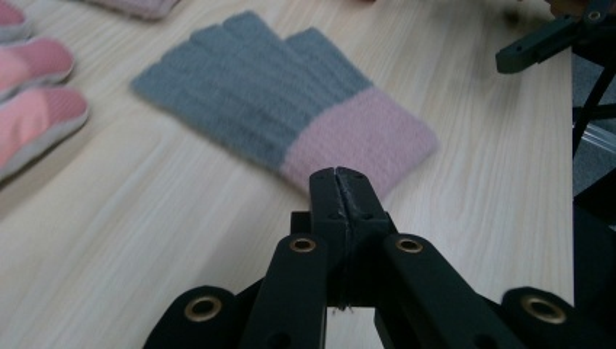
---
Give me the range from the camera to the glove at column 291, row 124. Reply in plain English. From the viewpoint of this photo, the glove at column 291, row 124 is 18.3 centimetres away.
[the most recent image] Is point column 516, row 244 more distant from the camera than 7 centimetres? yes
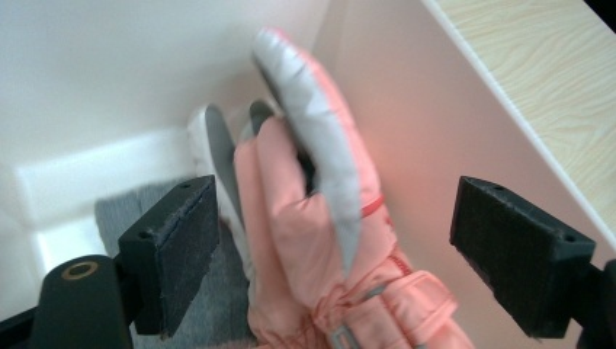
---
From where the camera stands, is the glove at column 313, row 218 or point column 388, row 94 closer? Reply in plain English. Of the glove at column 313, row 218 and point column 388, row 94, the camera is closer to the glove at column 313, row 218.
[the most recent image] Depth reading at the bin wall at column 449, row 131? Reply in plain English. The distance between the camera and the bin wall at column 449, row 131 comes out to 17.7 centimetres.
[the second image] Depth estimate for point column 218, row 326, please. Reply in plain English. Relative to the camera, point column 218, row 326 sits at a depth of 19.3 centimetres.
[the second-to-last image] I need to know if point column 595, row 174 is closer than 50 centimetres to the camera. no
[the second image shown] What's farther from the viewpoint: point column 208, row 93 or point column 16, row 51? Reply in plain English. Between point column 208, row 93 and point column 16, row 51, the more distant from the lens is point column 208, row 93.
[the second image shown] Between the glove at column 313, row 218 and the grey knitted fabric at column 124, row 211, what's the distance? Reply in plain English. The 3D distance between the glove at column 313, row 218 and the grey knitted fabric at column 124, row 211 comes to 13.5 centimetres.
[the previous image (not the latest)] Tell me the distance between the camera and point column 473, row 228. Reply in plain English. Measured from the camera, point column 473, row 228 is 17.2 centimetres away.
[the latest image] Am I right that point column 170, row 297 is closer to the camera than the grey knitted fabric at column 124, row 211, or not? yes
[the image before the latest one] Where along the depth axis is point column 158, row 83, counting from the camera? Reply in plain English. The camera depth at point column 158, row 83 is 18.1 centimetres.
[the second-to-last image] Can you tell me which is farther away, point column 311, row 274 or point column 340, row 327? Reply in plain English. For point column 311, row 274 versus point column 340, row 327, the deeper object is point column 340, row 327.
